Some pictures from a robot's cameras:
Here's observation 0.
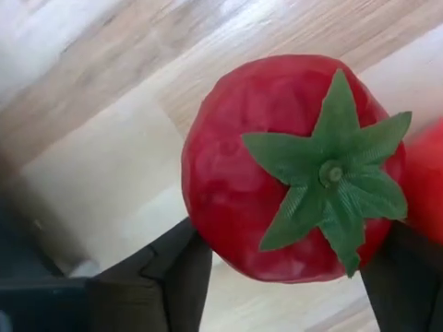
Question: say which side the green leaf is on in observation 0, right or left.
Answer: right

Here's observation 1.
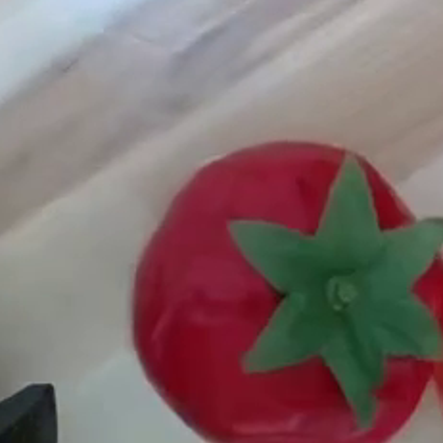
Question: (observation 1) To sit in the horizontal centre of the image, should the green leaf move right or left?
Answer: left

